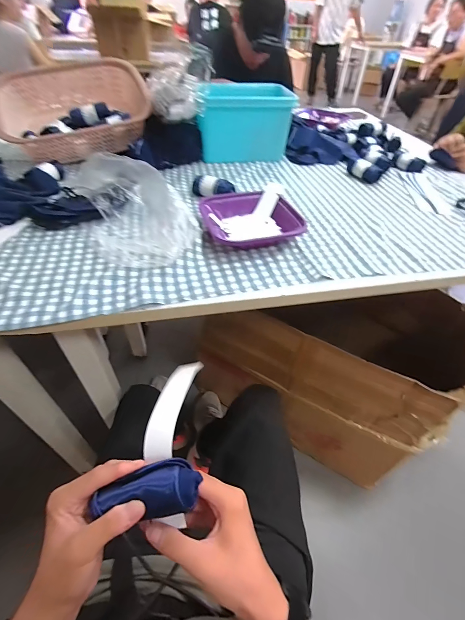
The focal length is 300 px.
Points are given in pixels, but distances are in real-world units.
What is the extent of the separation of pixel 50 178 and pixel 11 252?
0.906 feet

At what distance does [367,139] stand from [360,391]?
0.784 metres

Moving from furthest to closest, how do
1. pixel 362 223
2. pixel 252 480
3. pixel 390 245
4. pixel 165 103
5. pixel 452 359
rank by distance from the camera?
pixel 452 359
pixel 165 103
pixel 362 223
pixel 390 245
pixel 252 480

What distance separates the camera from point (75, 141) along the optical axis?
759 mm

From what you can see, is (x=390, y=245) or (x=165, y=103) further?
(x=165, y=103)

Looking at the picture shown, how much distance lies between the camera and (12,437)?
4.068 feet

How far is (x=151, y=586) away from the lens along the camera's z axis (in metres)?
0.383

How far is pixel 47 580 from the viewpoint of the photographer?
250mm

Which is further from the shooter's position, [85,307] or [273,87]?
[273,87]

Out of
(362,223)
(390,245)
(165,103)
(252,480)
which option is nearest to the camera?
(252,480)

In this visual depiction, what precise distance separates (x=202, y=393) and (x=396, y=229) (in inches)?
33.34

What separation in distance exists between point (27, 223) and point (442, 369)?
48.70 inches

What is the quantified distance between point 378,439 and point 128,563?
67.2 cm

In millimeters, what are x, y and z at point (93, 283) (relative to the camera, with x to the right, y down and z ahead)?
(-219, -41, 478)

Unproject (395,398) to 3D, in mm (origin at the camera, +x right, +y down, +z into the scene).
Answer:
(380, 207, 709)

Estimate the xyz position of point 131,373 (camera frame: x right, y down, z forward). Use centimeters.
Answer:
(-41.5, 26.1, 125.3)

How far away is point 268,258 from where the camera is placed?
54.9 centimetres

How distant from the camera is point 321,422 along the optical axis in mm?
900

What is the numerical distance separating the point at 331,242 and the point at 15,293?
548 millimetres

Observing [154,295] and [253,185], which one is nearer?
[154,295]

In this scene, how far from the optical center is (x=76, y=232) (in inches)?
23.02

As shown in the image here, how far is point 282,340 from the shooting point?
79.0 cm

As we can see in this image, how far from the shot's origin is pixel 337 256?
56.2 cm
